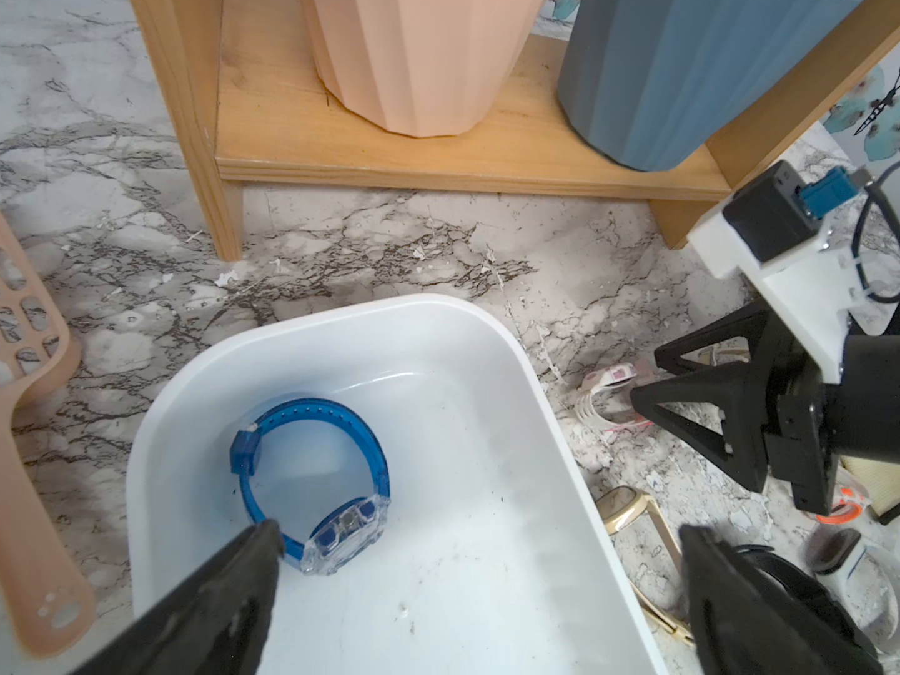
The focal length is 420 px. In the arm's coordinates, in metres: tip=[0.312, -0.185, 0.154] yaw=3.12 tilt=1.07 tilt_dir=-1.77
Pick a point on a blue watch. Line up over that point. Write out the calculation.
Blue watch: pixel (347, 530)
Where the gripper would land: (391, 573)
Offset right in the picture ≈ -0.024 m
Offset up in the picture ≈ 0.012 m
Picture right, in the arm's axes = (cos(yaw), sin(yaw)) = (cos(3.12), sin(3.12)) = (-1.000, 0.022)
Picture up, in the arm's axes = (-sin(yaw), cos(yaw)) = (-0.022, -1.000)
Move = offset right × picture right + offset up × picture up = -0.024 × (-1.000, 0.022) + 0.012 × (-0.022, -1.000) = (0.024, -0.013) m
New position = tip + move = (0.312, -0.185) + (0.024, -0.013) = (0.336, -0.198) m
Distance to move = √(0.024² + (-0.013)²) = 0.027 m
Lined up to begin with (within 0.02 m)? 0.027 ≥ 0.02, so no
